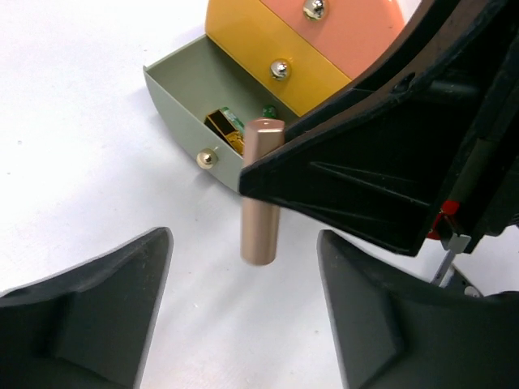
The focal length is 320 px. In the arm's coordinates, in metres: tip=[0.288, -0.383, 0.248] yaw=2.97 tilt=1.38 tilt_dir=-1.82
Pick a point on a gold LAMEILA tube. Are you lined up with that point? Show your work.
Gold LAMEILA tube: pixel (263, 133)
Where the gripper would land, going straight down: (178, 307)
Offset right in the picture ≈ -0.001 m
Offset up in the picture ≈ 0.037 m
Picture right, in the arm's axes = (cos(yaw), sin(yaw)) = (cos(2.97), sin(2.97)) = (-0.985, 0.171)
Picture up, in the arm's axes = (-sin(yaw), cos(yaw)) = (-0.171, -0.985)
Move = offset right × picture right + offset up × picture up = -0.001 × (-0.985, 0.171) + 0.037 × (-0.171, -0.985) = (-0.005, -0.037) m
Target = tip + move = (0.288, -0.383) + (-0.005, -0.037) = (0.283, -0.420) m
Length of the move = √((-0.005)² + (-0.037)²) = 0.037 m
Lined up (within 0.02 m)? 0.037 ≥ 0.02, so no
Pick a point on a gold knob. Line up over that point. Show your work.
Gold knob: pixel (206, 158)
Where the gripper would land, going straight down: (178, 307)
Offset right in the picture ≈ 0.004 m
Offset up in the picture ≈ 0.146 m
Picture right, in the arm's axes = (cos(yaw), sin(yaw)) = (cos(2.97), sin(2.97)) = (-0.985, 0.171)
Picture up, in the arm's axes = (-sin(yaw), cos(yaw)) = (-0.171, -0.985)
Move = offset right × picture right + offset up × picture up = 0.004 × (-0.985, 0.171) + 0.146 × (-0.171, -0.985) = (-0.029, -0.143) m
Target = tip + move = (0.288, -0.383) + (-0.029, -0.143) = (0.259, -0.526) m
Length of the move = √((-0.029)² + (-0.143)²) = 0.146 m
Lined up before moving (within 0.02 m)? 0.146 ≥ 0.02, so no
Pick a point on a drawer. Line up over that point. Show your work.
Drawer: pixel (244, 27)
Where the gripper would land, going straight down: (178, 307)
Offset right in the picture ≈ 0.017 m
Offset up in the picture ≈ 0.264 m
Picture right, in the arm's axes = (cos(yaw), sin(yaw)) = (cos(2.97), sin(2.97)) = (-0.985, 0.171)
Picture up, in the arm's axes = (-sin(yaw), cos(yaw)) = (-0.171, -0.985)
Move = offset right × picture right + offset up × picture up = 0.017 × (-0.985, 0.171) + 0.264 × (-0.171, -0.985) = (-0.062, -0.257) m
Target = tip + move = (0.288, -0.383) + (-0.062, -0.257) = (0.226, -0.640) m
Length of the move = √((-0.062)² + (-0.257)²) = 0.264 m
Lined up before moving (within 0.02 m)? 0.264 ≥ 0.02, so no
